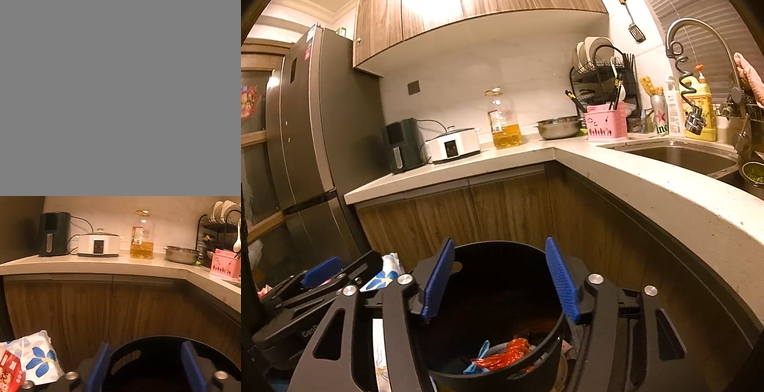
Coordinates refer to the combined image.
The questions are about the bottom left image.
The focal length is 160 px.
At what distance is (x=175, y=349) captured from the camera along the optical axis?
0.28 m

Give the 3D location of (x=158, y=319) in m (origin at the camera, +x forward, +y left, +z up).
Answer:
(0.773, -0.192, -0.129)

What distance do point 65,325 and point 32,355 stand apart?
0.45 metres

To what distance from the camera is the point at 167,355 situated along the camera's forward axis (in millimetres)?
288

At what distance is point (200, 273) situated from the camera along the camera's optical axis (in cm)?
63.3

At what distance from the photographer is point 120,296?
2.386ft

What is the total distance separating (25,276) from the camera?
0.67m

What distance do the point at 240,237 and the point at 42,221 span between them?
1332mm

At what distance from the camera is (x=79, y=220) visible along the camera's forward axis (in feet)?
3.60

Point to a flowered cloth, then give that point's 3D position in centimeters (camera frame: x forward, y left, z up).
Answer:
(40, 357), at (31.1, 19.4, -14.1)

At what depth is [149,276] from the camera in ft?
2.31

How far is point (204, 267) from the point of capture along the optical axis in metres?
0.99

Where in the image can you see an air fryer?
(53, 234)

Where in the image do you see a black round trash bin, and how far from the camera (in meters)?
(118, 359), 0.245 meters

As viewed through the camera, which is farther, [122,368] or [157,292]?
[157,292]

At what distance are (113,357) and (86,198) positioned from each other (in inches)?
47.93

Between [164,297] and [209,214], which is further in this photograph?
[209,214]

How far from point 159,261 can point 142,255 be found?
139mm

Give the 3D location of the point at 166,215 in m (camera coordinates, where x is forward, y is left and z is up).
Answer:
(1.118, -0.345, 0.650)

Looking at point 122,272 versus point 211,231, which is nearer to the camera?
point 122,272
